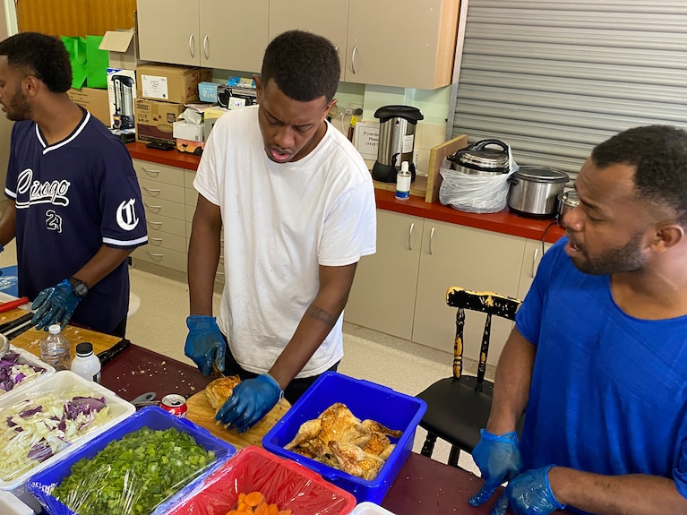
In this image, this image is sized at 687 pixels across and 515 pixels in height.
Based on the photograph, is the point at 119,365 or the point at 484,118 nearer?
the point at 119,365

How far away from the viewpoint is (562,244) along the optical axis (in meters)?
1.33

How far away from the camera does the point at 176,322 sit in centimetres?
356

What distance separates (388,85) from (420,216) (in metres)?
0.78

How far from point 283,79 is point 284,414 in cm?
75

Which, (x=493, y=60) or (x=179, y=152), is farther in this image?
(x=179, y=152)

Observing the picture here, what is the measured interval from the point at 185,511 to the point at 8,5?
17.0 feet

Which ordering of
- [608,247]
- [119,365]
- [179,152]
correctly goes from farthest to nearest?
[179,152] > [119,365] > [608,247]

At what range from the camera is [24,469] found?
3.53 feet

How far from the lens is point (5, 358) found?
1.41 metres

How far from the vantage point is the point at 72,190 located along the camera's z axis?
5.81ft

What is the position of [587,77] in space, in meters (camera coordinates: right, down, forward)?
(1.26, -0.93, 3.03)

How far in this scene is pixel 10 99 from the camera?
1.81 metres

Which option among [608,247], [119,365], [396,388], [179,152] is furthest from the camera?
[179,152]

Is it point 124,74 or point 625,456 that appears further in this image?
point 124,74

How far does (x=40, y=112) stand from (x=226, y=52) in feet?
6.61

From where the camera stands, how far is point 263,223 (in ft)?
5.10

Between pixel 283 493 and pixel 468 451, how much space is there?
901mm

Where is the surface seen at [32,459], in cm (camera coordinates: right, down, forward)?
(-59, 39, 110)

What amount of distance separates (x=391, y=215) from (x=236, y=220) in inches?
66.0

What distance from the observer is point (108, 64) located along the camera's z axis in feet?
14.3

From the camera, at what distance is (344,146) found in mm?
1521

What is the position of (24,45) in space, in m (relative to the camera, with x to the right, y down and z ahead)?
(-1.00, -0.66, 1.80)
